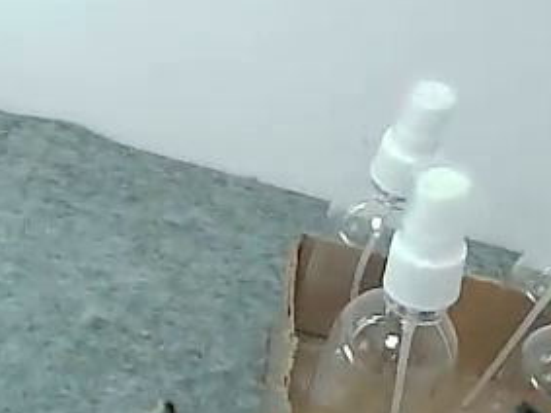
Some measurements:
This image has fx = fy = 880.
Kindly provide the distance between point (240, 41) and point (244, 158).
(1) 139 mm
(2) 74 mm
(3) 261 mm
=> (2) 74 mm
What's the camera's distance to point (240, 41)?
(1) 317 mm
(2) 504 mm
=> (2) 504 mm
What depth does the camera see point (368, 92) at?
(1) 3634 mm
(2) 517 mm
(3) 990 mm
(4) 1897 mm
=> (2) 517 mm
